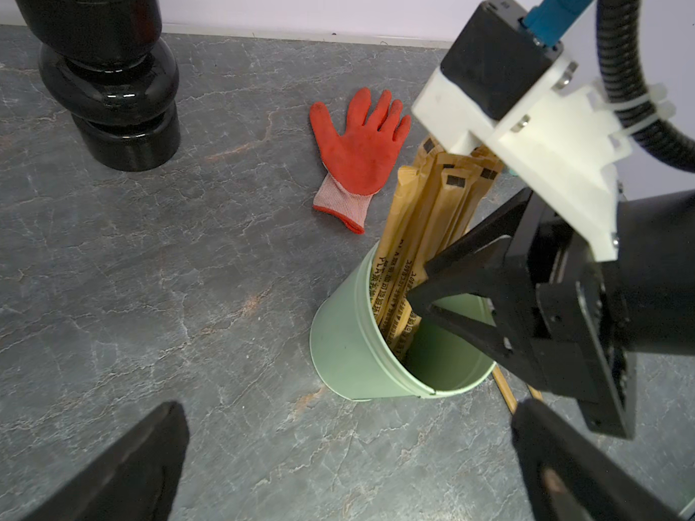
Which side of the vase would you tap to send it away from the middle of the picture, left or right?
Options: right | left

right

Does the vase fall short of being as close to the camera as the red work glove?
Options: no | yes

no

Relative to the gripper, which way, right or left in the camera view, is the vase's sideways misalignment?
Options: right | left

left

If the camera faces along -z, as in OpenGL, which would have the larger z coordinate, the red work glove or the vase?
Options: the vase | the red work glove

the vase

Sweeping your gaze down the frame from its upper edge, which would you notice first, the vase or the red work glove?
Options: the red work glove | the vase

the vase

